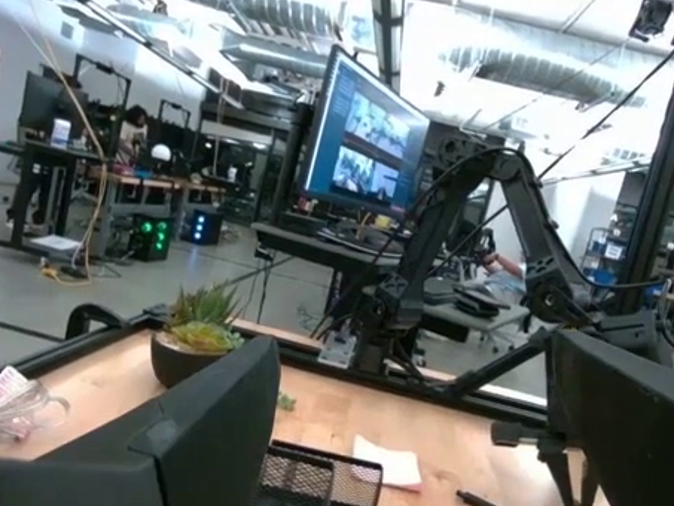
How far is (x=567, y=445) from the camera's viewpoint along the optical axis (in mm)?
502

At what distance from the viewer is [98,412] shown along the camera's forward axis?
50.6cm

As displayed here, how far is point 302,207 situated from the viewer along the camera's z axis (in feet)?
4.936

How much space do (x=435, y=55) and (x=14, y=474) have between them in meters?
4.743

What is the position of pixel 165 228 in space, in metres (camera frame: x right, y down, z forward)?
(-1.691, -0.241, 4.912)

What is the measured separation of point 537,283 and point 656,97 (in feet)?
14.541

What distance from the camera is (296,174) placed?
1.421m

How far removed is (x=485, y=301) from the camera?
50.16 inches

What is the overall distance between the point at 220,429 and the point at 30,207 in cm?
466.8

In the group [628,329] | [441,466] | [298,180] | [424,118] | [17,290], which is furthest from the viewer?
[17,290]

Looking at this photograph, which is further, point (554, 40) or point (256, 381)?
point (554, 40)

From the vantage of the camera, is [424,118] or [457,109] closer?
[424,118]

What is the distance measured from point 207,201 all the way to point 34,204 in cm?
170.6

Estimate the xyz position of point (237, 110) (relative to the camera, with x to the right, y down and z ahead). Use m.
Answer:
(-1.081, -1.555, 5.395)

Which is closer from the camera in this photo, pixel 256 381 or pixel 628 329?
pixel 256 381

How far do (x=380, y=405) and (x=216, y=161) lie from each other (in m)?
4.950

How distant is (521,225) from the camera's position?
23.62 inches

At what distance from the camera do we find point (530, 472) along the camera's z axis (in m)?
0.578

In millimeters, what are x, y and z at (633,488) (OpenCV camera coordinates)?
(49, 39, 75)

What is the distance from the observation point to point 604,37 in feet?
12.409

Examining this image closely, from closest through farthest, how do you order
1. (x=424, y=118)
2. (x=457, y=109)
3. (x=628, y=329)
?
(x=628, y=329) < (x=424, y=118) < (x=457, y=109)

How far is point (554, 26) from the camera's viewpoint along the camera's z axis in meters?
3.867
